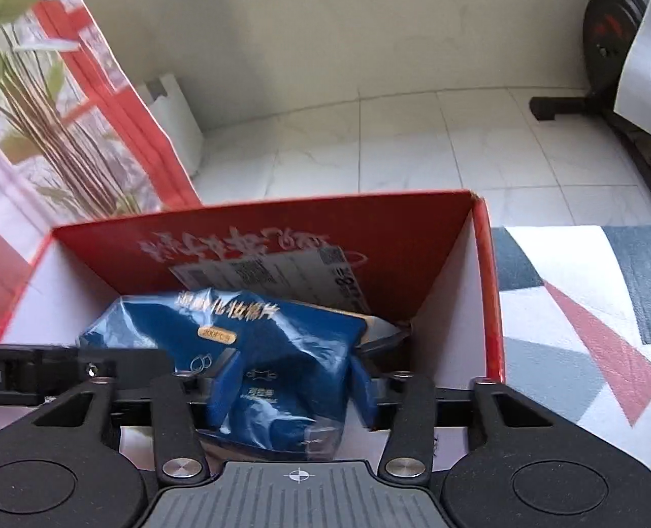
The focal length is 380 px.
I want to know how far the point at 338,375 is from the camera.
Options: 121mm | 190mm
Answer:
121mm
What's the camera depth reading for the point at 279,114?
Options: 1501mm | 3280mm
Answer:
1501mm
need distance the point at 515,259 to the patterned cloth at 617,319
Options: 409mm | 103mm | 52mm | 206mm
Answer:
103mm
